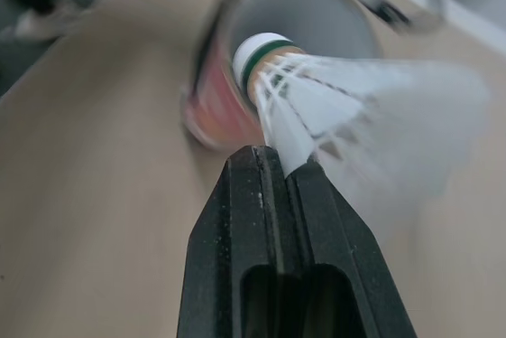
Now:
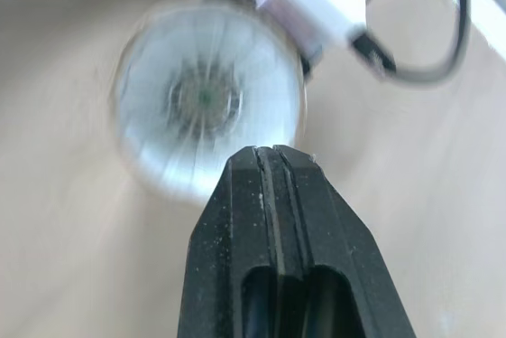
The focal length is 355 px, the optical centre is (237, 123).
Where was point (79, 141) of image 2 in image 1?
[148, 189]
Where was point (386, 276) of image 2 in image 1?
on the gripper
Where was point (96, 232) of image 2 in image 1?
hidden
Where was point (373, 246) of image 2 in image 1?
on the gripper
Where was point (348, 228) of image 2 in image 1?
on the gripper
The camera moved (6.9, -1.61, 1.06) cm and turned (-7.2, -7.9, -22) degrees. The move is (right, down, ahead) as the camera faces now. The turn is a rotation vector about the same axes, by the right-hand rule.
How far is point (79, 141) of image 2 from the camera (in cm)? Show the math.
Same point in image 1: (148, 189)
Lens distortion: small
Without the rotation = (148, 189) rotated by (7.2, 7.9, 22) degrees = (189, 116)
Shift in x = 189 - 79 = 110 px
Pixels from centre = 189 - 237 = -48 px
Depth = (focal length * move right - pixels from centre * move ahead) / shift = (355 * 6.9 - (-48) * 1.06) / 110 = (2449.5 - (-50.88)) / 110 = 2500.38 / 110 = 22.7 cm
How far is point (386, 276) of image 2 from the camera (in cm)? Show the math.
Same point in image 1: it moves with the camera, so can't triangulate
Depth by eye ≈ 5.9 cm
